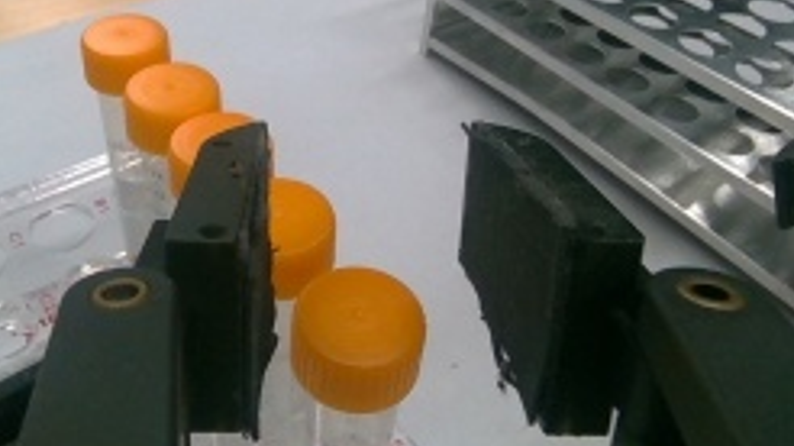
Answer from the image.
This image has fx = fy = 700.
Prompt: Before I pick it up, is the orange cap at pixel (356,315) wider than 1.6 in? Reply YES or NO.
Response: NO.

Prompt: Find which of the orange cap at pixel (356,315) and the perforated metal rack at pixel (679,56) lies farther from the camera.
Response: The perforated metal rack.

